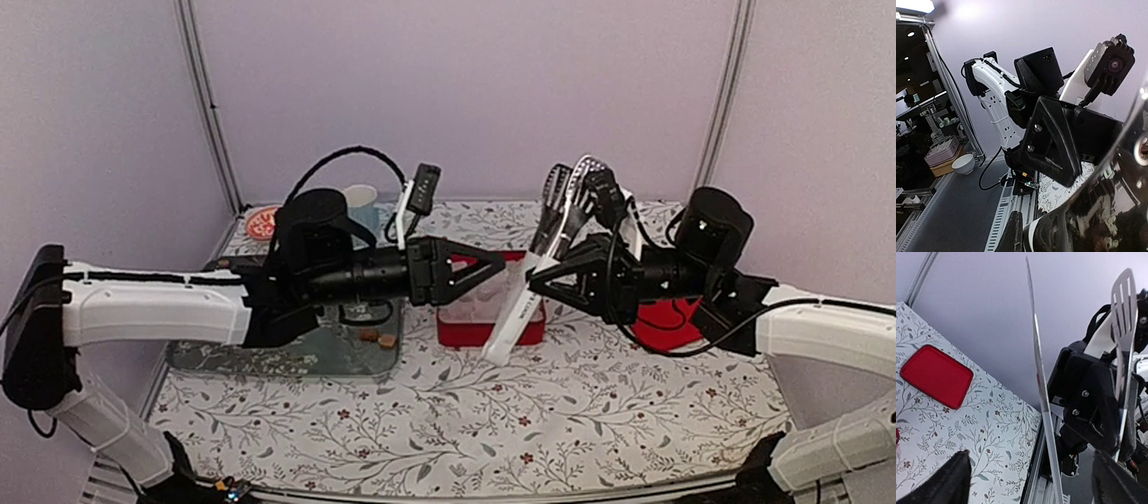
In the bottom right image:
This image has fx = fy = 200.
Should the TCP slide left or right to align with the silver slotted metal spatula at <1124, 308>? right
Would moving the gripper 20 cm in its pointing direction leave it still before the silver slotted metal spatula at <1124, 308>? no
